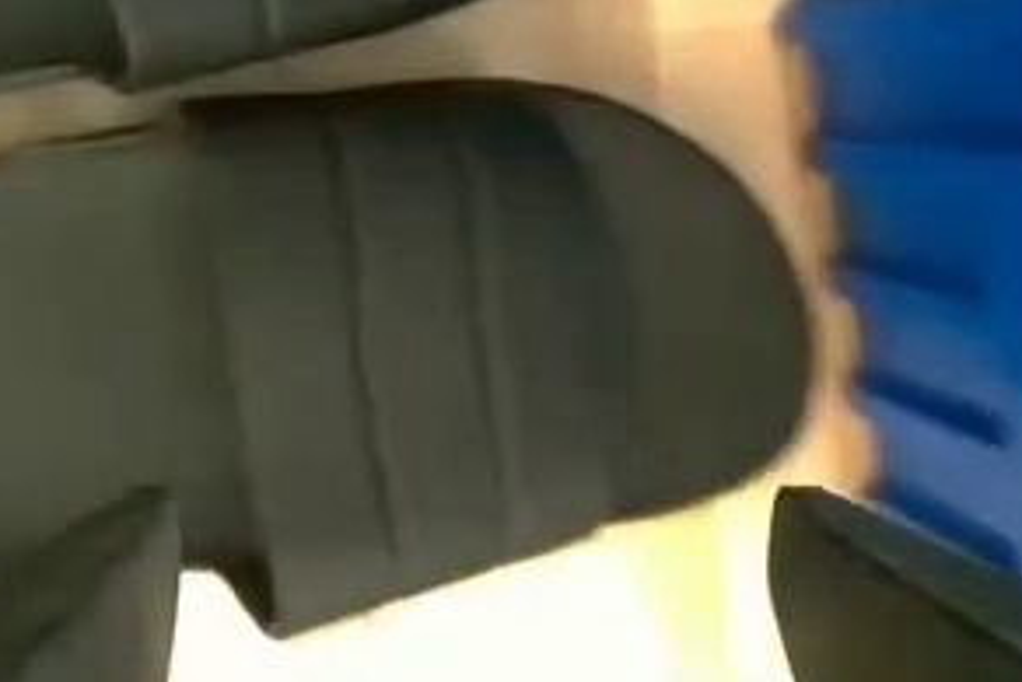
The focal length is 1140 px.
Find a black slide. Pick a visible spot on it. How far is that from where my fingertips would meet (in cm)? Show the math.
Where the fingertips would meet: at (506, 531), depth ≈ 10.9 cm
Black slide: at (397, 316), depth ≈ 22.8 cm
Forward = object depth - fingertip depth = 22.8 - 10.9 = 11.9 cm
Right of the fingertips ≈ -1.0 cm
Down from the fingertips ≈ -2.3 cm
Distance = √(forward² + right² + down²) = √(11.9² + (-1.0)² + (-2.3)²) = 12.2 cm
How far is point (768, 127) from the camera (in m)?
0.28
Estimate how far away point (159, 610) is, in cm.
9.3
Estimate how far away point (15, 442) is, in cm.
23.9
